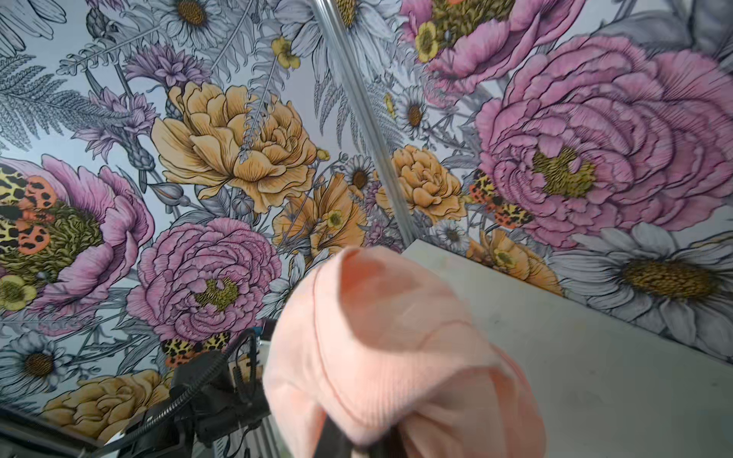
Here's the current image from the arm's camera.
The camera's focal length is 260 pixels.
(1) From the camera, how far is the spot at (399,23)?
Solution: 52.3 cm
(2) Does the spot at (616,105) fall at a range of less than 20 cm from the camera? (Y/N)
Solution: N
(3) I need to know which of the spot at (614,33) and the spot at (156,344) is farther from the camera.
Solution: The spot at (156,344)
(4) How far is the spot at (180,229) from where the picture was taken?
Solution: 58.6 cm
